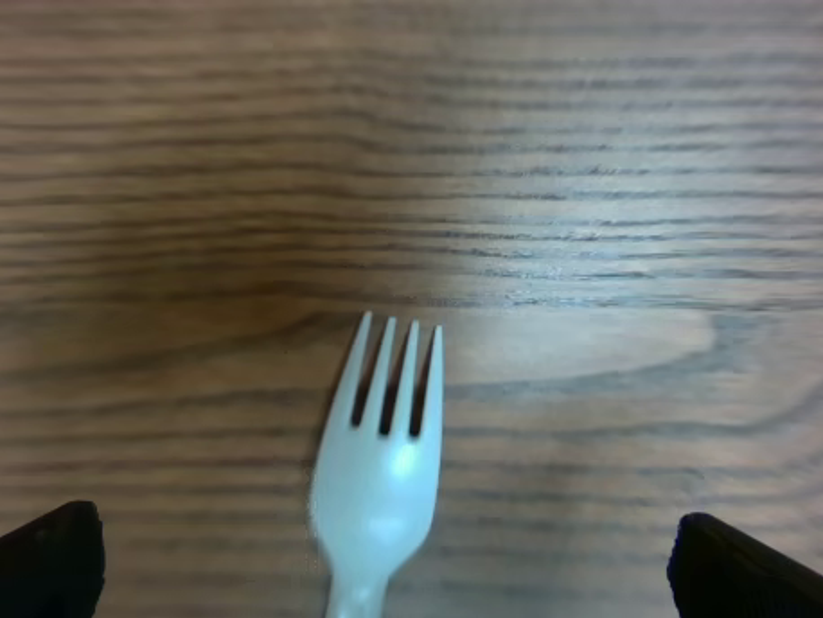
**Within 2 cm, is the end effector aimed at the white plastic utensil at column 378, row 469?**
Yes.

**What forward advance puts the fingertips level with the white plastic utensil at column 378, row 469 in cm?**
2.5 cm.

